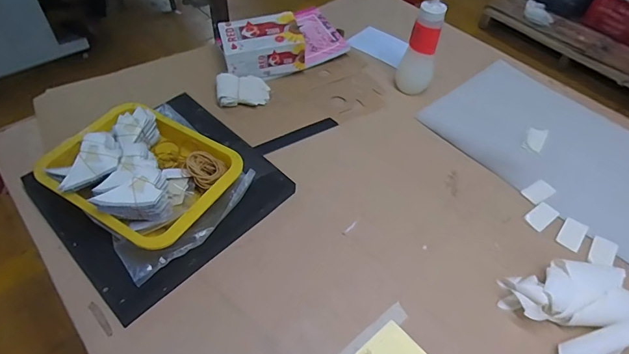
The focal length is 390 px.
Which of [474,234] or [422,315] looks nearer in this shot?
[422,315]

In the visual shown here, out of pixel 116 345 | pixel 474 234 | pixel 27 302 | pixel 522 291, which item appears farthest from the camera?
pixel 27 302

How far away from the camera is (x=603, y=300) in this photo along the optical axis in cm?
49.6

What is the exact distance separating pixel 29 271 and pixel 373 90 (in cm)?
120.5

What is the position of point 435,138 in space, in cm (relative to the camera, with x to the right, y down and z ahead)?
(21.5, -6.8, 71.5)

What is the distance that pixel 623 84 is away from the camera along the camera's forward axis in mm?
1903

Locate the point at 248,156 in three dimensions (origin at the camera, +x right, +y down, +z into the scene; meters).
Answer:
(-0.111, -0.034, 0.653)

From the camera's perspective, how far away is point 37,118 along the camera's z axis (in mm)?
639

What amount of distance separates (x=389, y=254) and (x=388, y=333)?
0.372ft

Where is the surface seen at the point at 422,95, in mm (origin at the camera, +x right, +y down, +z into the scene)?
(213, -161, 790)

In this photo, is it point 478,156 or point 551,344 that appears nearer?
point 551,344

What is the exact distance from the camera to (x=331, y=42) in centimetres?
83.7

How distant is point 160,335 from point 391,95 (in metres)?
0.58

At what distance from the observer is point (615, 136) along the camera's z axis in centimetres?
71.9

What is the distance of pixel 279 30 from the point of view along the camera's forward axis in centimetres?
76.3

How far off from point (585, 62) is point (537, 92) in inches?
61.35

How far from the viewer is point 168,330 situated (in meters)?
0.47

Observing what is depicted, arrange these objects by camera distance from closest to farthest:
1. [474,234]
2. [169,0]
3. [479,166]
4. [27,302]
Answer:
1. [474,234]
2. [479,166]
3. [27,302]
4. [169,0]

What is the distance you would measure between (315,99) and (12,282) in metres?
1.16

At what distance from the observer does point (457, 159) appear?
2.260ft

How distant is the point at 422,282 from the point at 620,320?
0.23m

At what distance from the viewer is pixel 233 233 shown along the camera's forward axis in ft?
1.83
